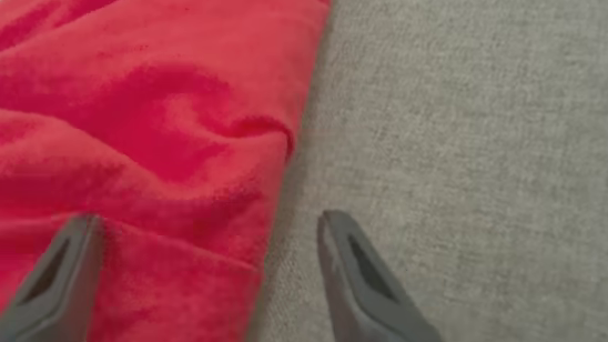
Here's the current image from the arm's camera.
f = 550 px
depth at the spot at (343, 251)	0.099 meters
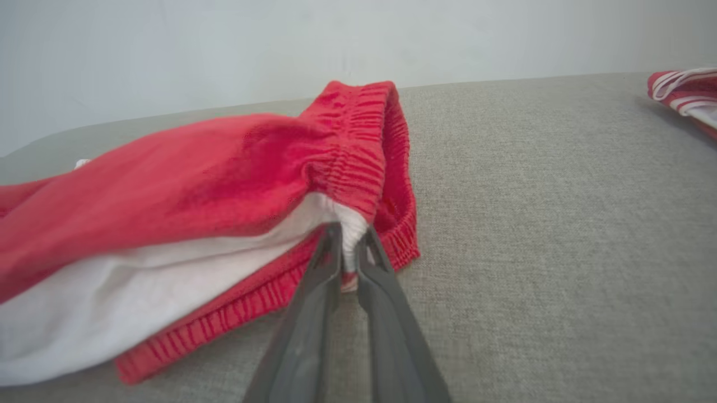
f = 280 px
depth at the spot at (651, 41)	0.369 meters
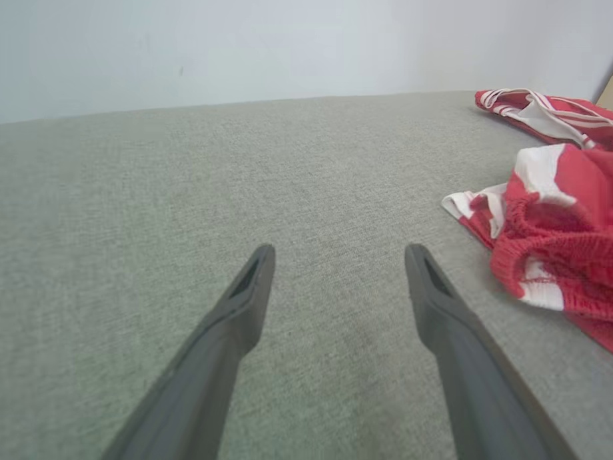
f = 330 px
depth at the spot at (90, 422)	0.105 meters
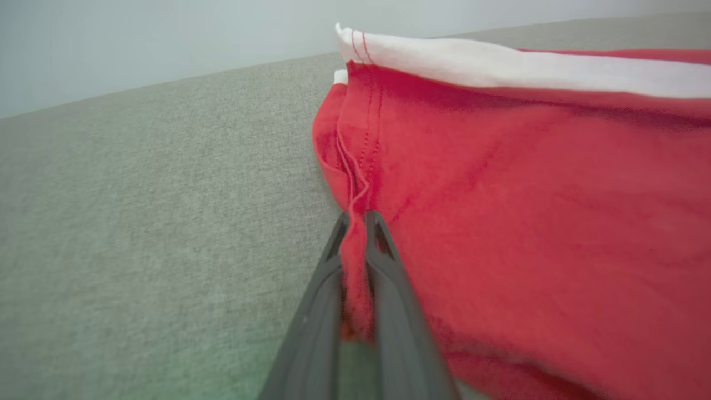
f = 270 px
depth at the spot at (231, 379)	0.069 meters
